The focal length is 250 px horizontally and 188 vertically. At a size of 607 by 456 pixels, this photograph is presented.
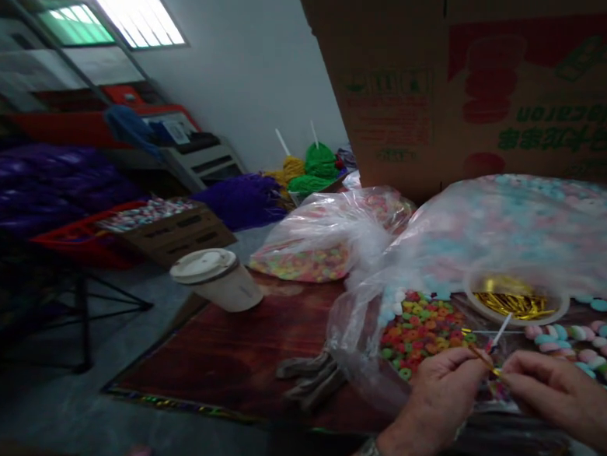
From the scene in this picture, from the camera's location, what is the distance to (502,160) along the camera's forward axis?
18.67 inches

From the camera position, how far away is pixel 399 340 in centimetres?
34.0

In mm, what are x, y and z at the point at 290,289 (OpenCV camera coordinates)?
(-24, 167, 559)

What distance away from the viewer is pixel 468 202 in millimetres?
434

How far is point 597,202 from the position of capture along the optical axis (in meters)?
0.308

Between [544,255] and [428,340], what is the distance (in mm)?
301

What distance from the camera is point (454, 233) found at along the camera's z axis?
43.0 cm

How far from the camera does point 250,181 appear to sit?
7.479ft

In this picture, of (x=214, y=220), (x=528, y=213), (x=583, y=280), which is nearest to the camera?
(x=583, y=280)

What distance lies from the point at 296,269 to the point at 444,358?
0.414 metres

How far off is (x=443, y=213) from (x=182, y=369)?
53.9 cm

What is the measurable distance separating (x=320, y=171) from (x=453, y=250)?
1646 millimetres

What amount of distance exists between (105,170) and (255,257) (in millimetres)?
1990

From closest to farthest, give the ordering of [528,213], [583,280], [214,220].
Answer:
[583,280] < [528,213] < [214,220]

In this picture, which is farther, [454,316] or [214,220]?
[214,220]

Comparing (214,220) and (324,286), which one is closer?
(324,286)

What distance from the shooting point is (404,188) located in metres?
0.681

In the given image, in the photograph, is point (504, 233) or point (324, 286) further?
point (324, 286)

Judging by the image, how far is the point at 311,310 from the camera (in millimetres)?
475

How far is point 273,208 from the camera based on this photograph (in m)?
2.287

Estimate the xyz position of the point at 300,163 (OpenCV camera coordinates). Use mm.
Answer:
(-8, -653, 2158)

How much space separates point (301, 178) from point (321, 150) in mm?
303

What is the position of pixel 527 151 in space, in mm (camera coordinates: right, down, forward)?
(470, -237, 430)
